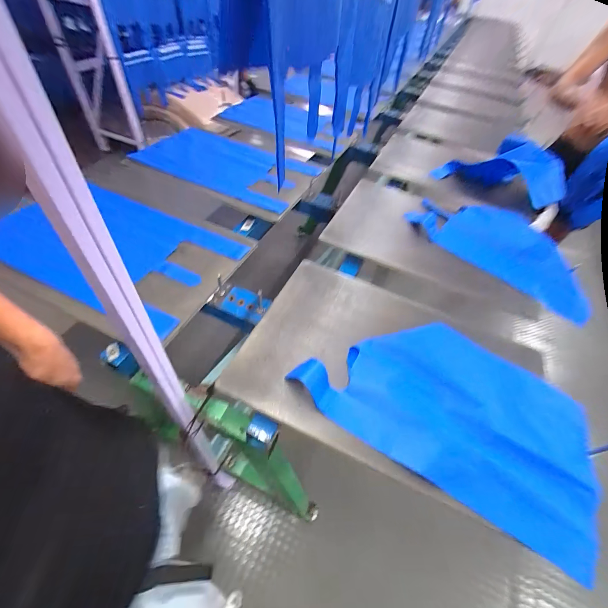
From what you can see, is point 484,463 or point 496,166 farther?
point 496,166

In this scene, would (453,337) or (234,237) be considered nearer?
(453,337)

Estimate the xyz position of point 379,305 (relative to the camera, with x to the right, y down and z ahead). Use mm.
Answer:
(181, 3, 720)

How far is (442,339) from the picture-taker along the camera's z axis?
2.133ft

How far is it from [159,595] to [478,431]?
55.5 cm

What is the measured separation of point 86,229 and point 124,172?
959mm

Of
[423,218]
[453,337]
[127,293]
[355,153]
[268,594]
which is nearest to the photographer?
[127,293]

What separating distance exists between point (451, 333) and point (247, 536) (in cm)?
103.9

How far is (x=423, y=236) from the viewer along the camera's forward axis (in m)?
0.88

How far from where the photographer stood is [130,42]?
2.08 meters

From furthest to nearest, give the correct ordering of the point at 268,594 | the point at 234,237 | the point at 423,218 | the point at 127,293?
the point at 268,594 → the point at 423,218 → the point at 234,237 → the point at 127,293

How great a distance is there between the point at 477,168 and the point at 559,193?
0.27 m

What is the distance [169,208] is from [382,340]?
0.84 meters

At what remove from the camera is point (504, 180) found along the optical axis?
1149mm

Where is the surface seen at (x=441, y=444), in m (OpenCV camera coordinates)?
(0.239, 0.244, 0.524)

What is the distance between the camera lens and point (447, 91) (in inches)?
79.26

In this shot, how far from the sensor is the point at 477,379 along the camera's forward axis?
0.59 meters

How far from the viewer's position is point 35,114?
0.19 meters

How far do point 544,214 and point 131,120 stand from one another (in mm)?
2558

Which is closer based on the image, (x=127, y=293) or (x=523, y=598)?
(x=127, y=293)

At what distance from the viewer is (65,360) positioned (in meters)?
0.44

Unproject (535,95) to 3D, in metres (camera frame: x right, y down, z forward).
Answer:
(1.366, -1.230, 1.781)

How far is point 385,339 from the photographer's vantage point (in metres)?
0.63
